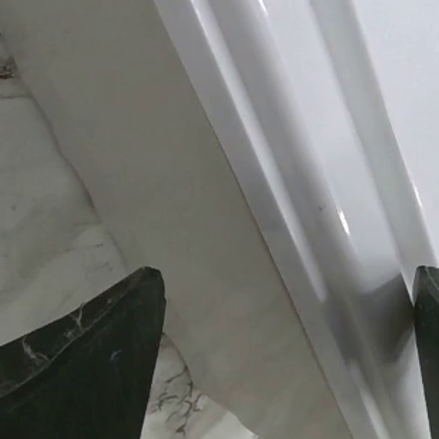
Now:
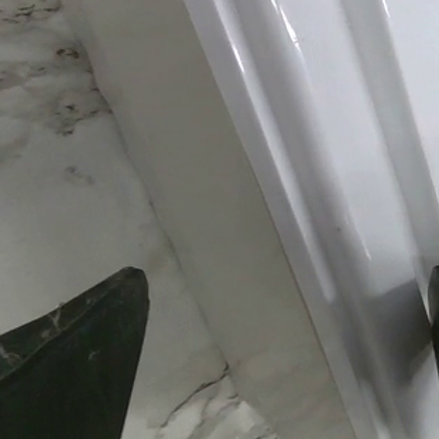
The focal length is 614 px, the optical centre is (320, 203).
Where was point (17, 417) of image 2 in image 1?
on the gripper
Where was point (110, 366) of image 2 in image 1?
on the gripper
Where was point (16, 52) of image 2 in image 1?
out of view
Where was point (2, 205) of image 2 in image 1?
out of view
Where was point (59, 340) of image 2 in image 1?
on the gripper
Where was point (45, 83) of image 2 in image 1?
out of view
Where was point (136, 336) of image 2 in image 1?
on the gripper
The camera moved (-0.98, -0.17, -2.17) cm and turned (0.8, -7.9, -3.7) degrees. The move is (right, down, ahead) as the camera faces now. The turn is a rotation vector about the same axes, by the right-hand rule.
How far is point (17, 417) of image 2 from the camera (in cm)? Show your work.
Same point in image 1: it moves with the camera, so can't triangulate
Depth ≈ 8.4 cm
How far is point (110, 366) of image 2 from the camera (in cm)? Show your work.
Same point in image 1: it moves with the camera, so can't triangulate
Depth ≈ 12.3 cm
